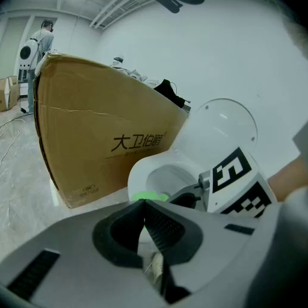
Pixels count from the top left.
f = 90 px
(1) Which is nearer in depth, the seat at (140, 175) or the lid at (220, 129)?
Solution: The seat
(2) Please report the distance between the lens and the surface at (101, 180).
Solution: 388 mm
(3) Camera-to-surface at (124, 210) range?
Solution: 73 mm
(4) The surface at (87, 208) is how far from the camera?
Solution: 402 mm
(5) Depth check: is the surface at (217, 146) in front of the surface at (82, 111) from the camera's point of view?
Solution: No
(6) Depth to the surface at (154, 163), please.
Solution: 361 mm
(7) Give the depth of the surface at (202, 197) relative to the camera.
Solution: 139 mm
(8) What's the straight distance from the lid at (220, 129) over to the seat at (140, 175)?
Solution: 432 mm
